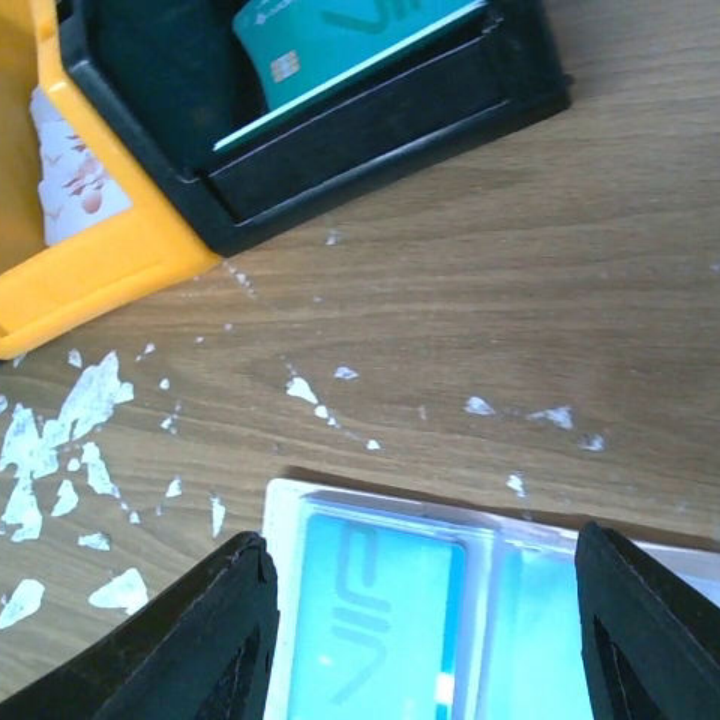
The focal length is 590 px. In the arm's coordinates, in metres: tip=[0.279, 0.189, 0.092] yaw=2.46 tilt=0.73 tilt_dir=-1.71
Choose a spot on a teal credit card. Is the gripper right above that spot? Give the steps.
Teal credit card: pixel (306, 45)
Where the gripper would land: (546, 513)
Offset right in the picture: about -0.073 m
Offset up in the picture: about 0.158 m
Picture right, in the arm's axes = (cos(yaw), sin(yaw)) = (cos(2.46), sin(2.46)) = (-0.777, 0.630)
Picture up, in the arm's axes = (-sin(yaw), cos(yaw)) = (-0.630, -0.777)
Move = offset right * picture right + offset up * picture up = -0.073 * (-0.777, 0.630) + 0.158 * (-0.630, -0.777) = (-0.043, -0.169) m
Goal = tip + move = (0.279, 0.189) + (-0.043, -0.169) = (0.236, 0.020) m
Length of the move = sqrt((-0.043)^2 + (-0.169)^2) = 0.174 m
Lined up (within 0.02 m)? 0.174 >= 0.02, so no
